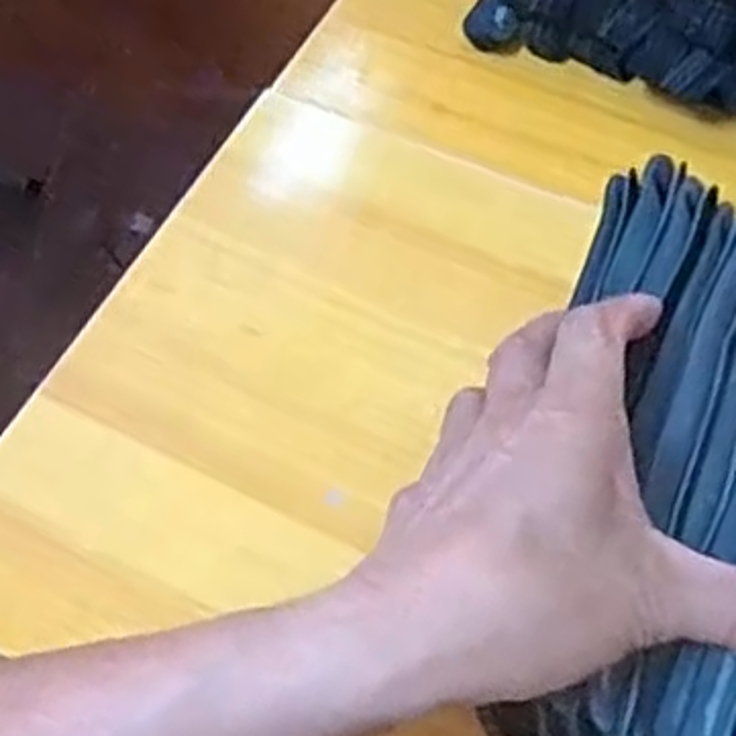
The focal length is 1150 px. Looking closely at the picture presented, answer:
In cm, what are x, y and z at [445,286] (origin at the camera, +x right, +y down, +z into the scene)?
(3.6, -3.8, 53.6)

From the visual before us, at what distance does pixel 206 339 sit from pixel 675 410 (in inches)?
8.14

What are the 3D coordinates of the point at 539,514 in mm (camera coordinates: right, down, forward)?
(45, 39, 309)

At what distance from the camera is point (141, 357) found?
1.570 feet

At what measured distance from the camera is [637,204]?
425mm

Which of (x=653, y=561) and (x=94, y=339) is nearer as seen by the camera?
(x=653, y=561)

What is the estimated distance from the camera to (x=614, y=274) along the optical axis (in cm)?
41.3

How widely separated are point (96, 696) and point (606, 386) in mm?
170

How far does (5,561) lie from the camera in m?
0.451

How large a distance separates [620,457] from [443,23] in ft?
1.114

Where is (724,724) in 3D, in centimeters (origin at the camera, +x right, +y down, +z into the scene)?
(10.1, 10.2, 33.5)

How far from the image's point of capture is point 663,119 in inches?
22.35

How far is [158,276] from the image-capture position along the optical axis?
0.496 m

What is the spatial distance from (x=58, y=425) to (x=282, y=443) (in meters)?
0.096

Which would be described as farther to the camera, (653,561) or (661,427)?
(661,427)

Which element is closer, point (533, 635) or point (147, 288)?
point (533, 635)

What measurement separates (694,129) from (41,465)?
34.6 centimetres

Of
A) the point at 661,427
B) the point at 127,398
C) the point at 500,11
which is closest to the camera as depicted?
the point at 661,427

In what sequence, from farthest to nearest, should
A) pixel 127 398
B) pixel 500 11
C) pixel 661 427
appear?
1. pixel 500 11
2. pixel 127 398
3. pixel 661 427

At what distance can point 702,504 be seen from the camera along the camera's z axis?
36.4 centimetres

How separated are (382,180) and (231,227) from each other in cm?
8.1

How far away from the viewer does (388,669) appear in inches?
11.21

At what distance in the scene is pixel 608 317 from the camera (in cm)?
36.5
